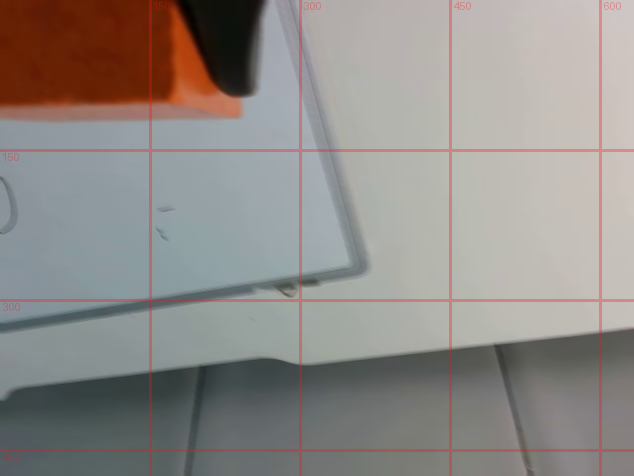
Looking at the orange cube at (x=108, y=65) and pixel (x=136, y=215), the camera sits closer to the orange cube at (x=108, y=65).
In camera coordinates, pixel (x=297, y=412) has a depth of 78 centimetres.
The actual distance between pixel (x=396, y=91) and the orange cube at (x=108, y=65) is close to 40 centimetres.
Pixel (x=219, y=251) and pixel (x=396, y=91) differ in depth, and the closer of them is pixel (x=396, y=91).
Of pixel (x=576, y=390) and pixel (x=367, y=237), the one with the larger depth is pixel (x=576, y=390).
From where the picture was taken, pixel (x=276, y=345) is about 74 centimetres away.
